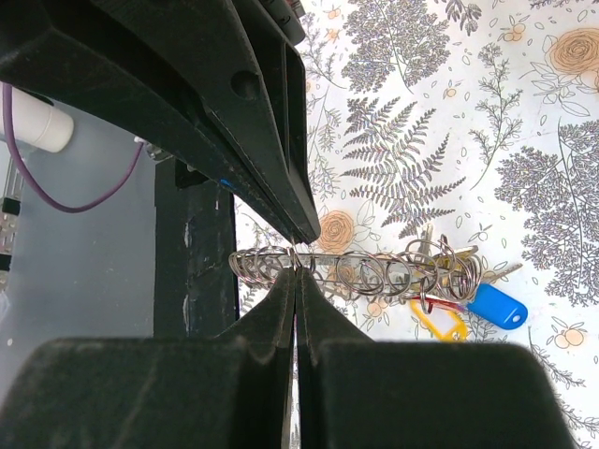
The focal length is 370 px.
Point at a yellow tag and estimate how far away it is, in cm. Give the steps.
Position in the image: (444, 323)
Edge pixels: (429, 328), (447, 310)
Apparent size = √((447 − 429)² + (328 − 310)²) = 25 px
Actual size ≈ 1.9 cm
Distance from the camera = focal length × actual size ÷ apparent size = 370 × 1.9 ÷ 25 = 28.1 cm
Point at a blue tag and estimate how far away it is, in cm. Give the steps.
Position in the image: (498, 308)
Edge pixels: (491, 322), (506, 295)
Apparent size = √((506 − 491)² + (322 − 295)²) = 31 px
Actual size ≈ 2.1 cm
Distance from the camera = focal length × actual size ÷ apparent size = 370 × 2.1 ÷ 31 = 25.1 cm
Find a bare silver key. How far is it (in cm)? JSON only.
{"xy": [489, 280], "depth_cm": 26.8}
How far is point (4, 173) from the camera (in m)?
0.77
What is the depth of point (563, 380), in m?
0.23
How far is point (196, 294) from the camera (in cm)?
40.7
